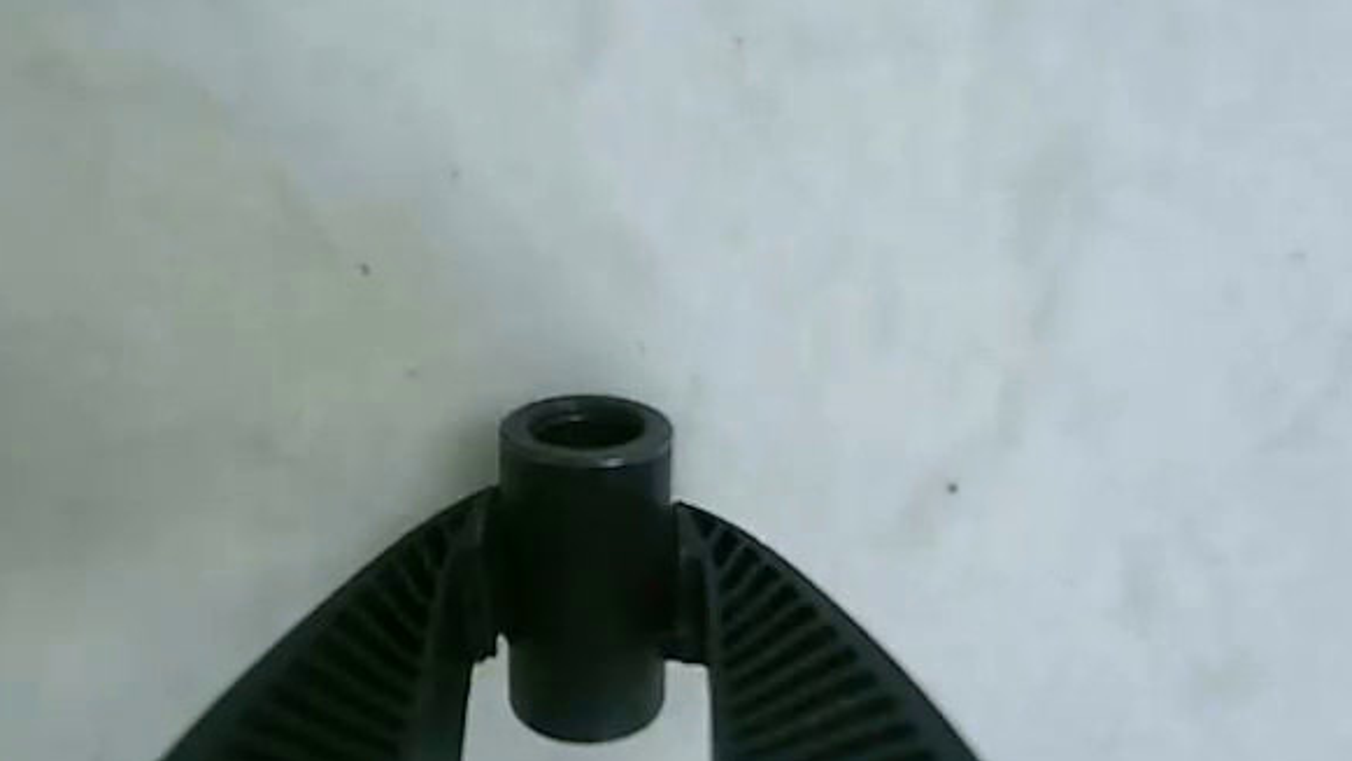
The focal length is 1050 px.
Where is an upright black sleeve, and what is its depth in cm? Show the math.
Location: (582, 569)
Opposite edges: (582, 396), (582, 743)
Span in the image = 743 − 396 = 347 px
Real span ≈ 4.0 cm
Depth = focal length × real span / span in the image = 1050 × 4.0 / 347 = 12.1 cm
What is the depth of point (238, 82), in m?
0.11
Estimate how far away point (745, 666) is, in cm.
9.8
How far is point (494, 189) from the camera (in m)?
0.12
